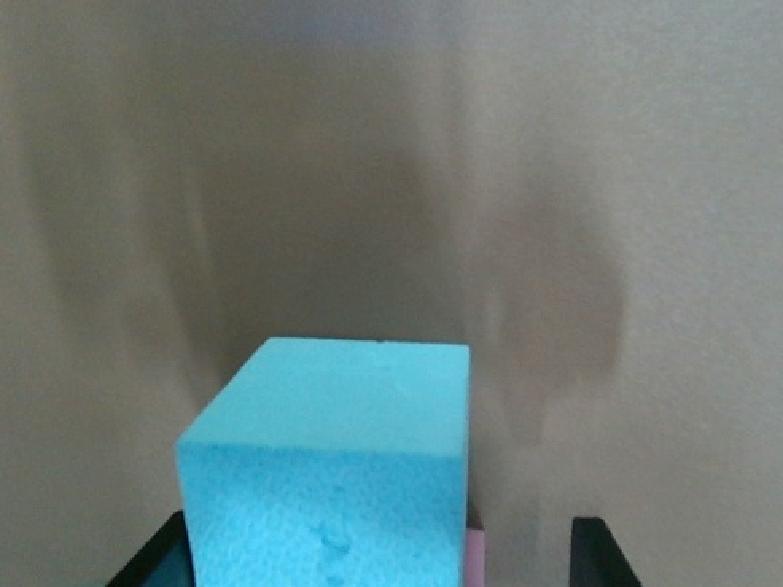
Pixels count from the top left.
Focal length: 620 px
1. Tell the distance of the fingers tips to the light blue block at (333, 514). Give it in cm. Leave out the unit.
4.8
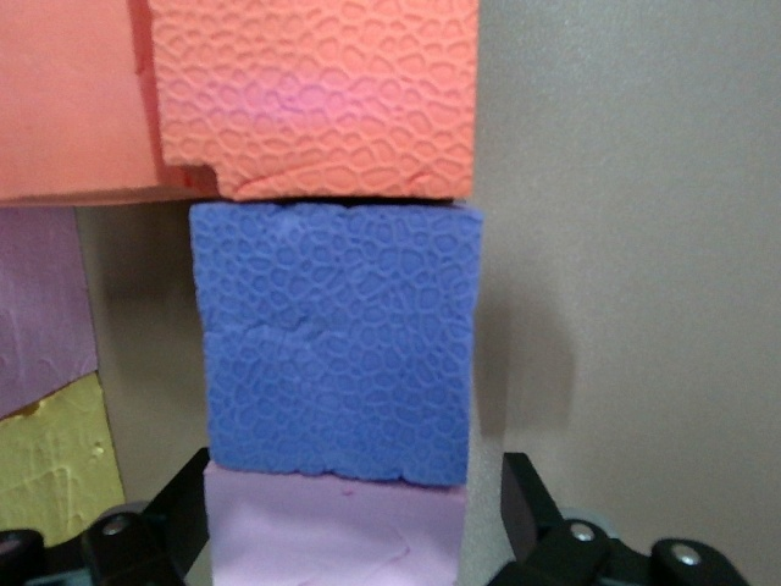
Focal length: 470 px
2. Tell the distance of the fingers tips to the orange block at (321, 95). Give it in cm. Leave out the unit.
12.7
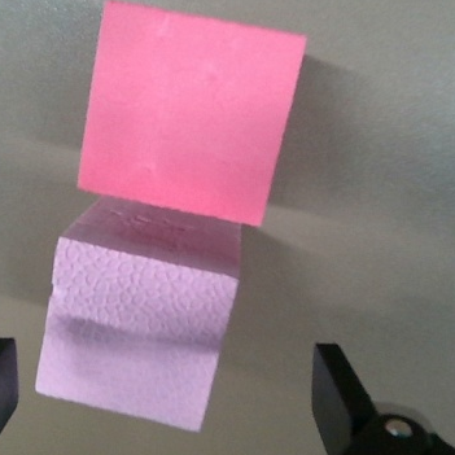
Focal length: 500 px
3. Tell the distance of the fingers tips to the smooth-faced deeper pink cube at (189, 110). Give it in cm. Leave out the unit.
8.4
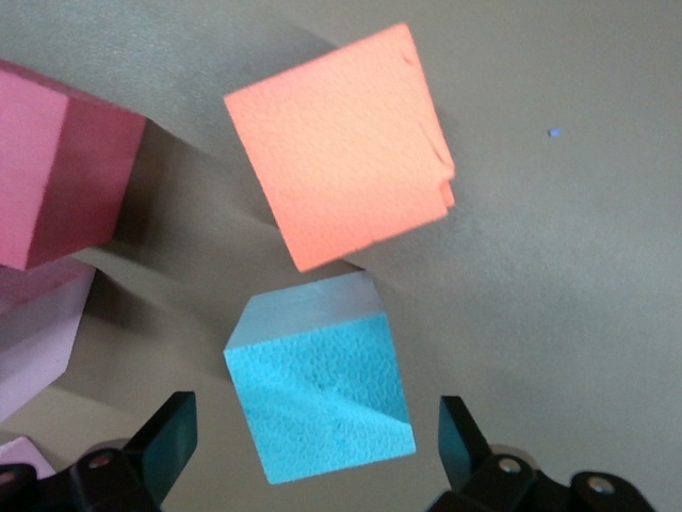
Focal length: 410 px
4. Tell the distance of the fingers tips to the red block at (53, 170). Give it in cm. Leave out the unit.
12.7
